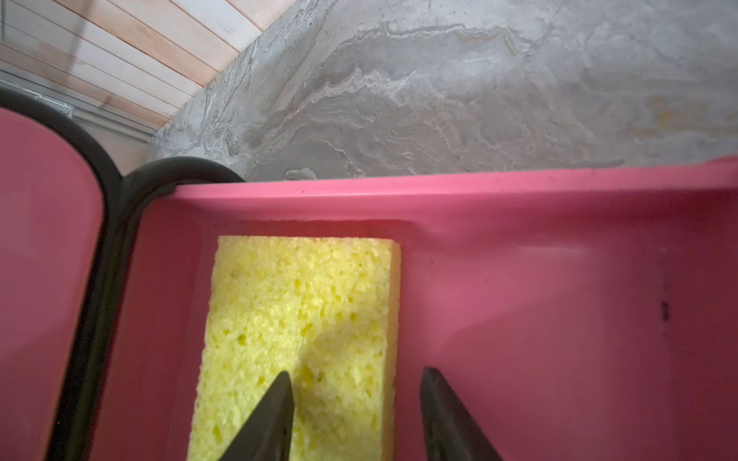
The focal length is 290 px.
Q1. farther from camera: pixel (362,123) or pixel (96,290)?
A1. Of pixel (362,123) and pixel (96,290), the one with the larger depth is pixel (362,123).

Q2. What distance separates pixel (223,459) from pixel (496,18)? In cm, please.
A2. Pixel (223,459) and pixel (496,18) sit about 20.3 cm from each other.

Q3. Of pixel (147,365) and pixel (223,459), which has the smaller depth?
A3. Of pixel (147,365) and pixel (223,459), the shallower in depth is pixel (223,459).

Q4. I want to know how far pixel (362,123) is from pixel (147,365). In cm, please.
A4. Measured in 3D, the distance from pixel (362,123) to pixel (147,365) is 17.6 cm.

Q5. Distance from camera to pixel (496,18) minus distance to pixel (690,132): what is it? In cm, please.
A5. From the camera, pixel (496,18) is more distant than pixel (690,132) by 5.2 cm.

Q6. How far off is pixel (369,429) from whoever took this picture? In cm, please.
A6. Pixel (369,429) lies at roughly 9.3 cm from the camera.

